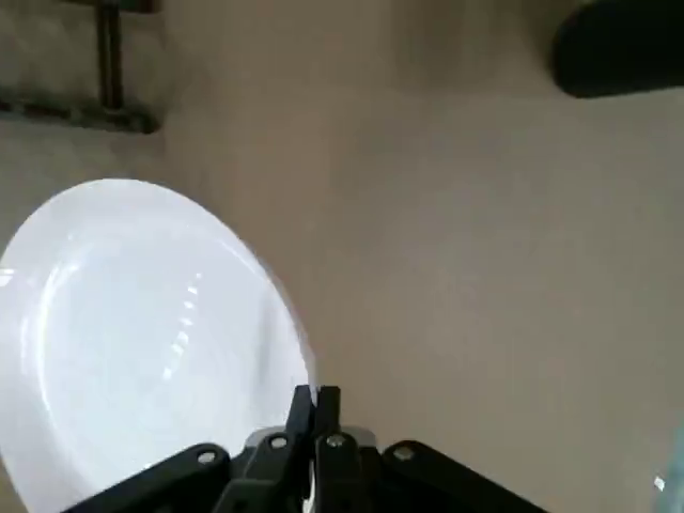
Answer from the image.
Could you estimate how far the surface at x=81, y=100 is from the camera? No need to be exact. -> The camera is 0.39 meters from the surface at x=81, y=100.
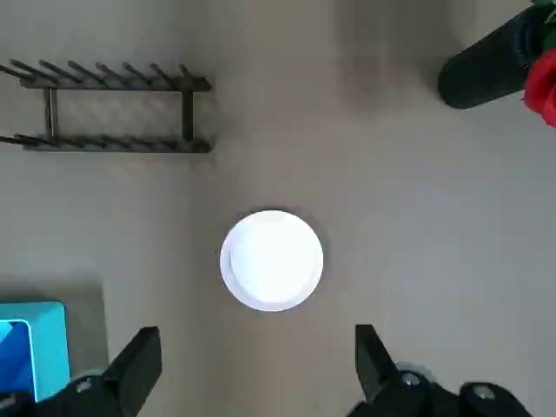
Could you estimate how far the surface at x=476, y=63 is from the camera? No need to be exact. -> The camera is 0.49 meters from the surface at x=476, y=63.
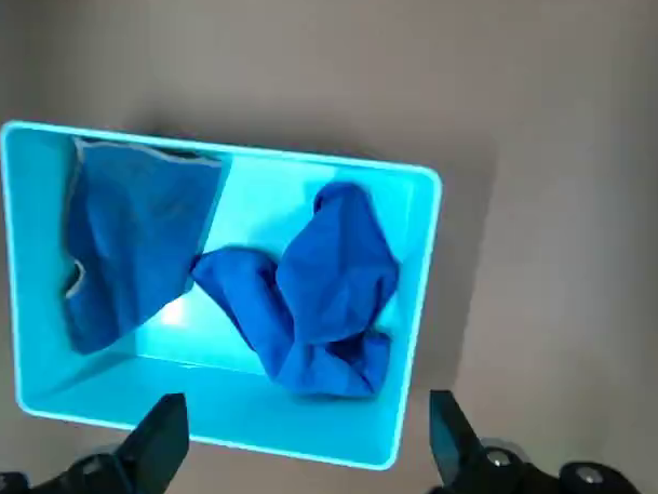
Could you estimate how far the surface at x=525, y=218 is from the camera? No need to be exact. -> The camera is 0.38 meters from the surface at x=525, y=218.
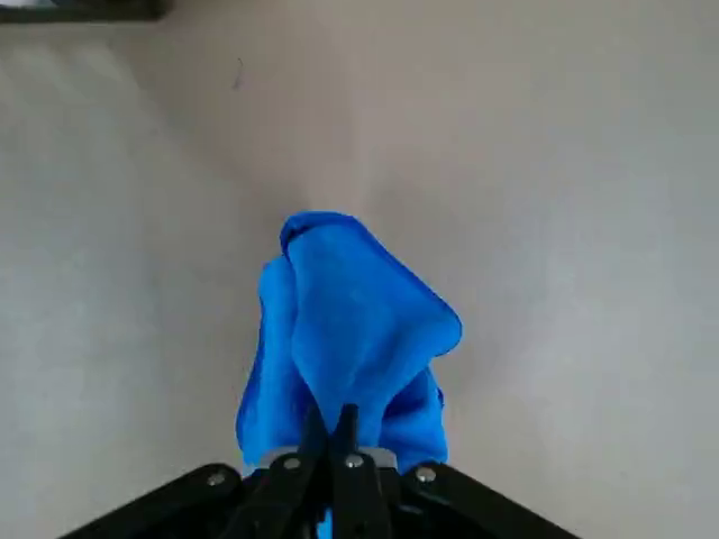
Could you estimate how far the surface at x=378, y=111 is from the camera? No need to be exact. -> The camera is 0.30 meters from the surface at x=378, y=111.
